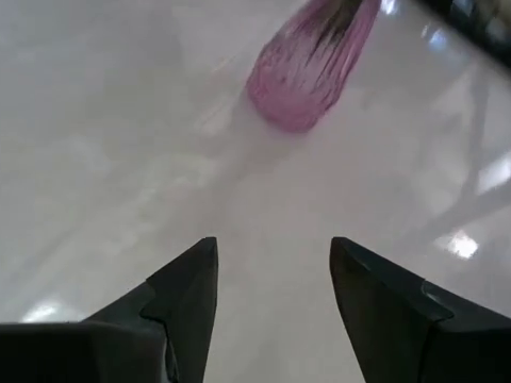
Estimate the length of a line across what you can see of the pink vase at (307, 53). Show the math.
True size: about 6.0 cm
Endpoints: (273, 37), (350, 74)
Size in pixels = sqrt((350 - 273)^2 + (74 - 37)^2) = 85 px
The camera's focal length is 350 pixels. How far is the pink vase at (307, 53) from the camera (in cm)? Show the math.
Depth = focal length * true size / size in pixels = 350 * 6.0 / 85 = 24.7 cm
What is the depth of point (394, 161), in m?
0.300
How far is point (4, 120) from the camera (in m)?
0.182
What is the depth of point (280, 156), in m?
0.249
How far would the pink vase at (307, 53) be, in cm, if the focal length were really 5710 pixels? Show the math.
Depth = focal length * true size / size in pixels = 5710 * 6.0 / 85 = 403.1 cm
